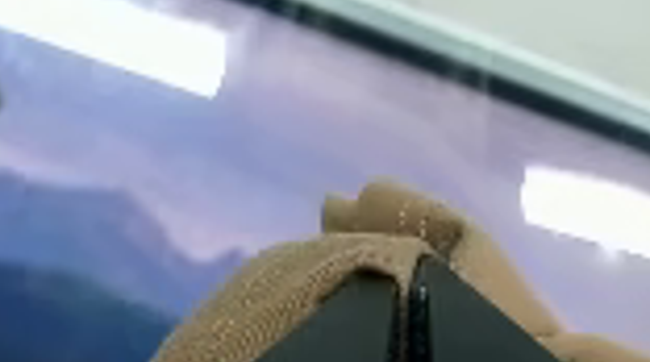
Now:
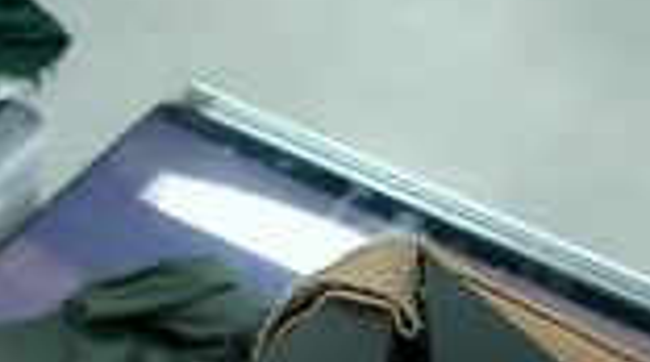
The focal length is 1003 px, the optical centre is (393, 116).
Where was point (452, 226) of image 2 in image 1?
out of view
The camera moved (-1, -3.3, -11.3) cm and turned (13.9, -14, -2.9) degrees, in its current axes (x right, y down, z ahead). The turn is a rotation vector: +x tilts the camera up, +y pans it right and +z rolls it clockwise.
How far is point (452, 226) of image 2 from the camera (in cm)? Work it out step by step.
Match in image 1: out of view, so can't triangulate
Estimated depth ≈ 123.7 cm
